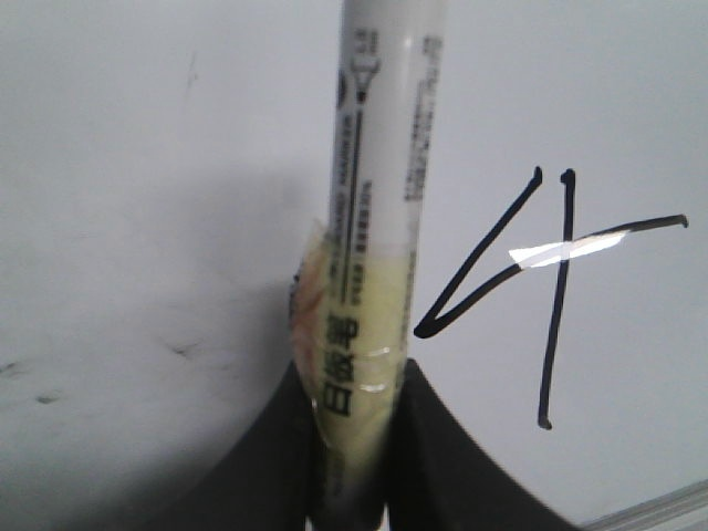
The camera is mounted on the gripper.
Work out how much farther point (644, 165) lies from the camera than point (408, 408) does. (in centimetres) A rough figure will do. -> around 10 cm
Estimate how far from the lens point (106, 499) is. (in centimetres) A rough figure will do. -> around 14 cm
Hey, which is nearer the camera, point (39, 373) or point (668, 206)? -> point (39, 373)
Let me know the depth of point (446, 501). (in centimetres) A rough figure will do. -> around 7 cm
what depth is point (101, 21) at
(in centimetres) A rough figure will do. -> around 13 cm
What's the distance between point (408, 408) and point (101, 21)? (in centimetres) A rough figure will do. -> around 11 cm
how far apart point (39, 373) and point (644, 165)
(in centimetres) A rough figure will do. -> around 19 cm
